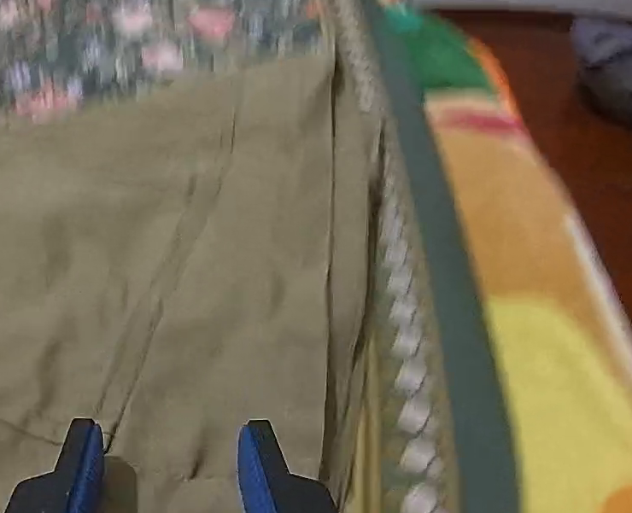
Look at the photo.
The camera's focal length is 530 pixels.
**Question:** I need the actual distance from pixel (276,497) to pixel (498,54), not the on-screen one. In cm, please. Tell me briefly.
**Answer:** Approximately 173.6 centimeters.

**Question:** Pixel (577,434) to pixel (481,307), how far (cm)? Tell me briefly.
**Answer:** 7.6 centimeters or so.

**Question:** Find which of pixel (276,497) and pixel (481,307) lies farther from the camera. Tell me briefly.
**Answer:** Pixel (481,307) sits farther back.

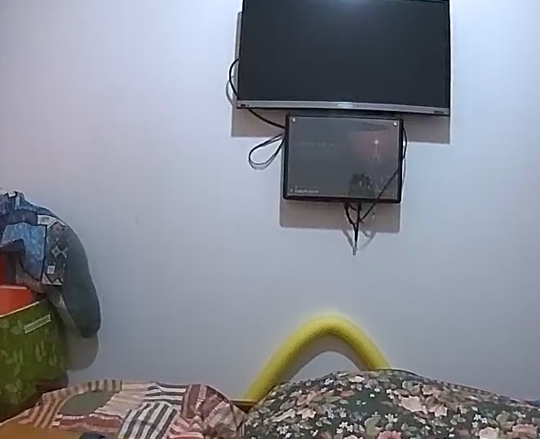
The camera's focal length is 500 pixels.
**Question:** I need the actual distance from pixel (117,162) to pixel (117,33), not the on-screen one. In cm, please. Tell me briefly.
**Answer:** Approximately 51.5 centimeters.

**Question:** Pixel (72,253) to pixel (452,206), how far (cm)? Tell me briefly.
**Answer:** 136.7 centimeters or so.

**Question:** Find which of pixel (117,162) and pixel (306,436) lies farther from the camera. Tell me briefly.
**Answer:** Pixel (117,162) sits farther back.

